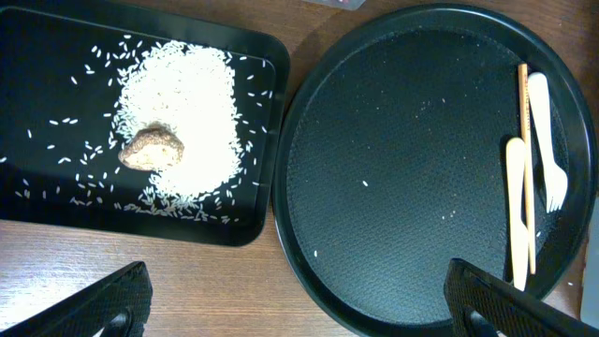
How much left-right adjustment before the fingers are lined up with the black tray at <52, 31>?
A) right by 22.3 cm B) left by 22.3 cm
B) left by 22.3 cm
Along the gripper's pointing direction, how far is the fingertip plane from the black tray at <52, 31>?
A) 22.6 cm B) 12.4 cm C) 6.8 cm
A) 22.6 cm
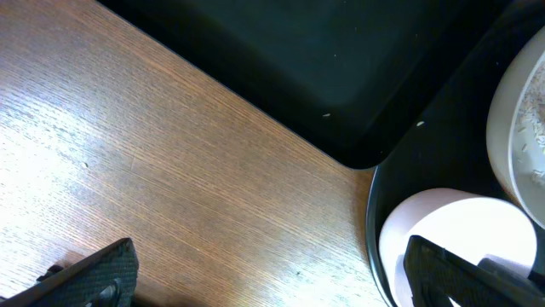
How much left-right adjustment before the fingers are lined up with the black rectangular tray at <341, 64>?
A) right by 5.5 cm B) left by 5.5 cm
A) right by 5.5 cm
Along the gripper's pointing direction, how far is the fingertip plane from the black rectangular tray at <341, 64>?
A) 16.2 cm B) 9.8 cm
A) 16.2 cm
